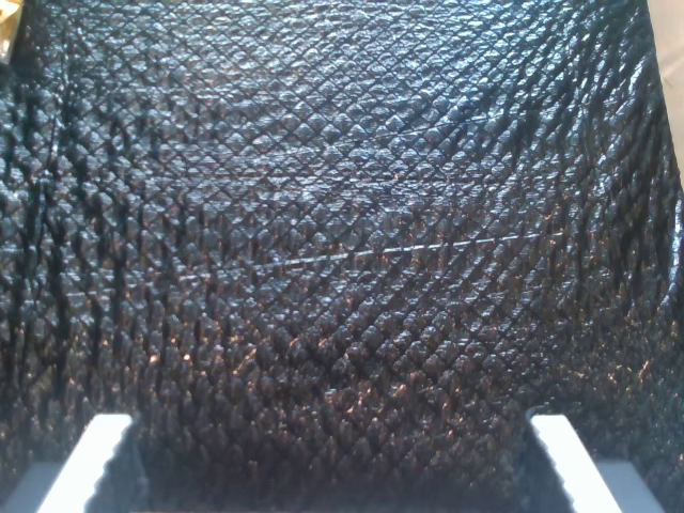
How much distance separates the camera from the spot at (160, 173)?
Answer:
Relative to the camera, the spot at (160, 173) sits at a depth of 27.8 centimeters.
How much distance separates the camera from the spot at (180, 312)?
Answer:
Relative to the camera, the spot at (180, 312) sits at a depth of 25.8 centimeters.
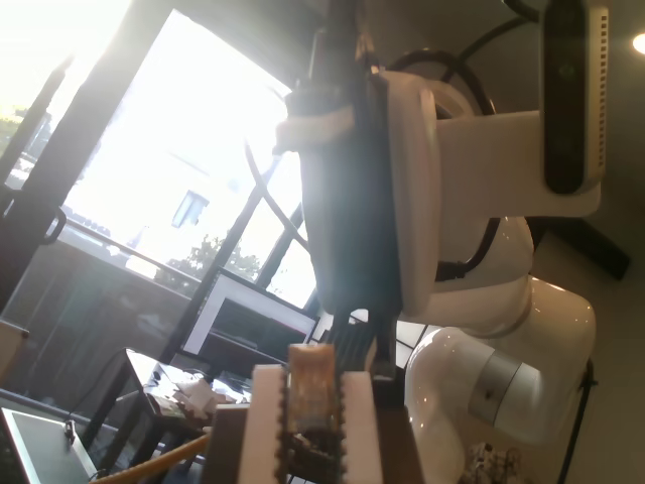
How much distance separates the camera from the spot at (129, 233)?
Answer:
Relative to the camera, the spot at (129, 233) sits at a depth of 282.9 centimeters.
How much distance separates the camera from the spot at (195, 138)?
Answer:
Relative to the camera, the spot at (195, 138) sits at a depth of 288.7 centimeters.
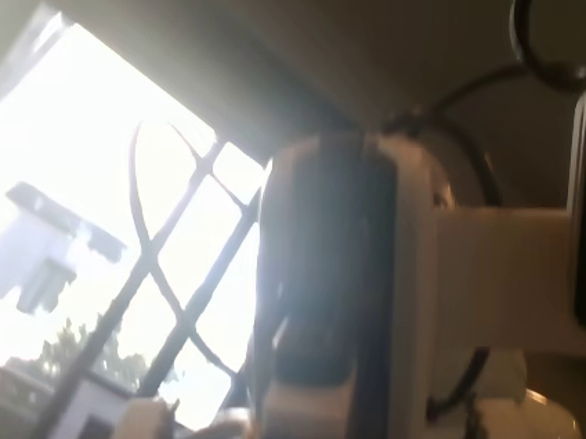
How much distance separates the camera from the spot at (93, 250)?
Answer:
Relative to the camera, the spot at (93, 250) sits at a depth of 287.4 centimeters.
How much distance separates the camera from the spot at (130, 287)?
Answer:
Relative to the camera, the spot at (130, 287) sits at a depth of 289.9 centimeters.
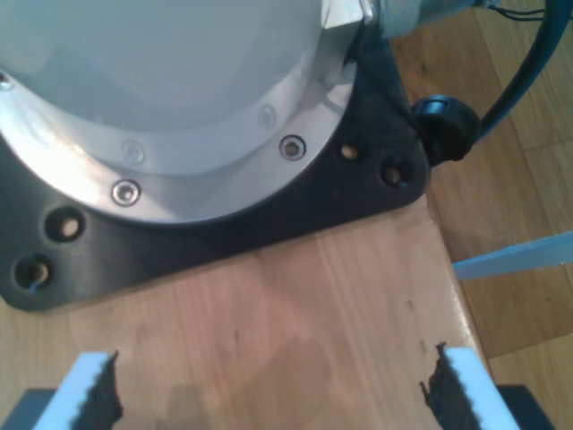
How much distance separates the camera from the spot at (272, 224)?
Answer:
Relative to the camera, the spot at (272, 224) sits at a depth of 17.5 centimeters.
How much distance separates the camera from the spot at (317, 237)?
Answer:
Relative to the camera, the spot at (317, 237) sits at a depth of 19.0 centimeters.
